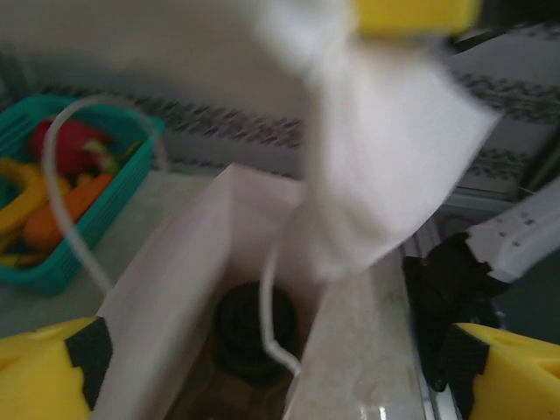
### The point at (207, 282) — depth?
Roughly 36.5 centimeters.

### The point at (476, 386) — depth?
Roughly 8.1 centimeters.

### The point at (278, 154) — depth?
Roughly 72.2 centimeters.

